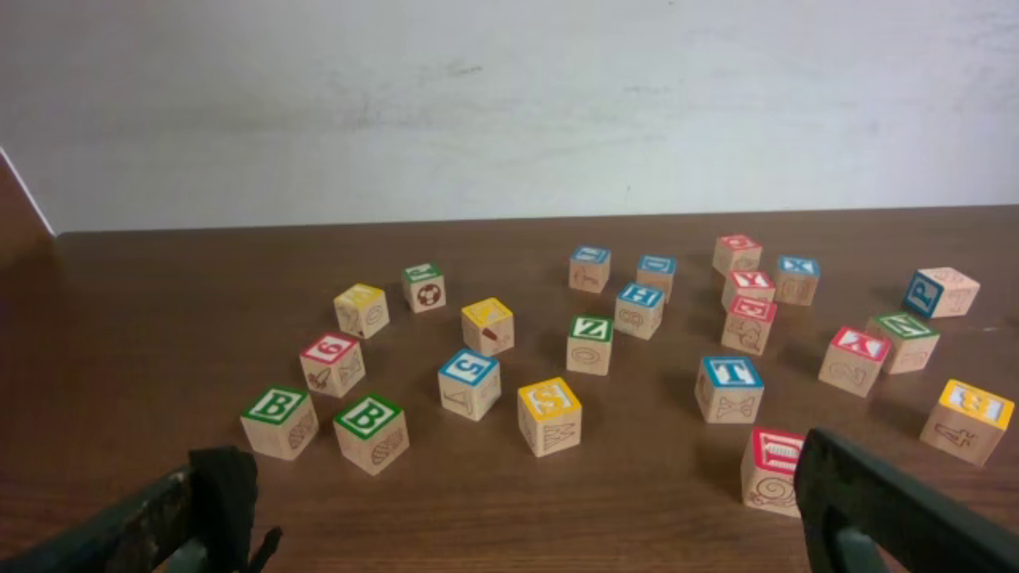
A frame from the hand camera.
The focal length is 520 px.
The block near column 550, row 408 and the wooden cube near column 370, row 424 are 10 cm apart.
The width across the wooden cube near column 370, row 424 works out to 4 cm.
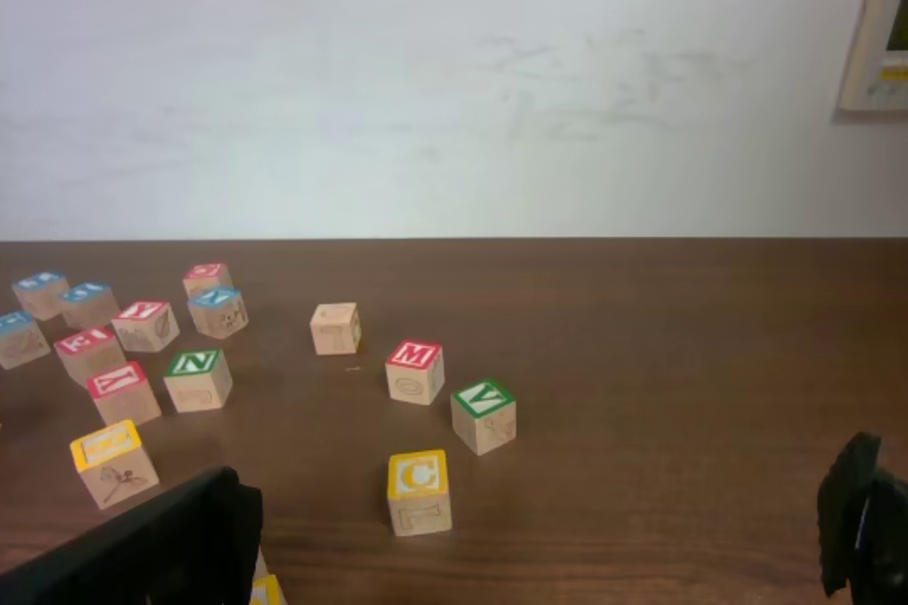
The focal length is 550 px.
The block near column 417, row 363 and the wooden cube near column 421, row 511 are 11 cm apart.
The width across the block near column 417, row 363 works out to 4 cm.
